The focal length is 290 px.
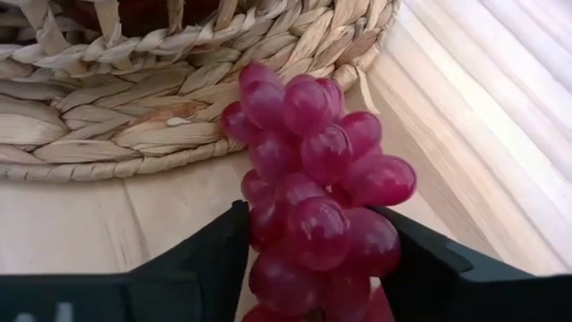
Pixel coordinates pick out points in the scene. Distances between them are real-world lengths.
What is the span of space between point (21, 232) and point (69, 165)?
3.1cm

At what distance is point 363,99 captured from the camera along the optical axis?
15.1 cm

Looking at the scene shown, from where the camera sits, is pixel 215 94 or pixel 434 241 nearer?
pixel 434 241

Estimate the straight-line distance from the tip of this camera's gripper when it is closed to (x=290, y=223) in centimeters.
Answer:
2.8

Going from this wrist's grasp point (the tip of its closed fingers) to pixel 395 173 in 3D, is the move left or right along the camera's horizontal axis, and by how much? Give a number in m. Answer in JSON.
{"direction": "right", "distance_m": 0.024}

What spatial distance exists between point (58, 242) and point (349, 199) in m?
0.11

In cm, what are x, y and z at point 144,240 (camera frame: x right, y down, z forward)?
(-5.7, 3.2, 11.8)

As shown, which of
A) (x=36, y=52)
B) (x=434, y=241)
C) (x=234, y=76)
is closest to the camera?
(x=434, y=241)

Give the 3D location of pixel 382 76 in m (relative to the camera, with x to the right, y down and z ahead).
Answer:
(0.057, -0.050, 0.168)

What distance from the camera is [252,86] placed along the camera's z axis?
0.10m

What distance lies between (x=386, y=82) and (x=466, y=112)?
0.159ft

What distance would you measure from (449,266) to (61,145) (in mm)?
143

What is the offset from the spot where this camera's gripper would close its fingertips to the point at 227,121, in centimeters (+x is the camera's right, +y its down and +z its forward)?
(-3.3, -3.5, 0.5)

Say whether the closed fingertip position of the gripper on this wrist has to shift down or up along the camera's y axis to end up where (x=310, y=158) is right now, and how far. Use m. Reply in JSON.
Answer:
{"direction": "up", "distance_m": 0.020}

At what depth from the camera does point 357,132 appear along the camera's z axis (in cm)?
9.8

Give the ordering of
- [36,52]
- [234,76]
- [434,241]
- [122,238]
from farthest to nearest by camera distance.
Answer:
[234,76] → [122,238] → [36,52] → [434,241]

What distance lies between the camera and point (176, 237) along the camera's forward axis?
0.12 m

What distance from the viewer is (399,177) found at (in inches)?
3.54

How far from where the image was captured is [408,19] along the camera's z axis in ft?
0.63

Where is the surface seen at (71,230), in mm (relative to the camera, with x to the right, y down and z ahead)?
(-86, 27, 117)

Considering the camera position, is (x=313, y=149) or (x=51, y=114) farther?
(x=51, y=114)

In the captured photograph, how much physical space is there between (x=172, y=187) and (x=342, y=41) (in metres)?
0.12

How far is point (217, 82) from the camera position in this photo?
14.1 cm

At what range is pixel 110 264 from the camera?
0.11 meters

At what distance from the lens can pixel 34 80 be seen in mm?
114

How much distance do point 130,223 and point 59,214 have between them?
0.03m

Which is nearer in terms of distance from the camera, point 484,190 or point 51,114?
point 51,114
